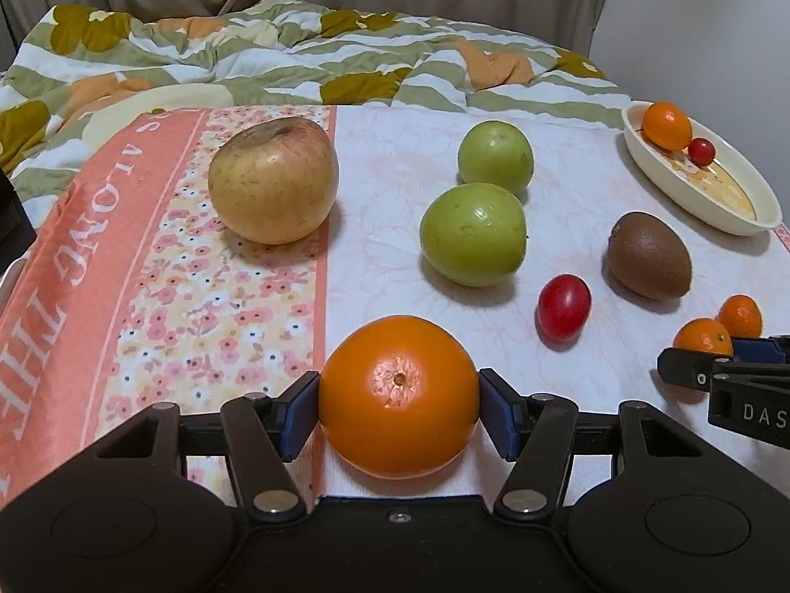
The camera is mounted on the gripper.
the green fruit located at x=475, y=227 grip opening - 5.2 centimetres
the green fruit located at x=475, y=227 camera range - 19.4 centimetres
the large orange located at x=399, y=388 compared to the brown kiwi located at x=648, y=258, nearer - The large orange
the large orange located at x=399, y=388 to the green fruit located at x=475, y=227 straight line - 9.6 centimetres
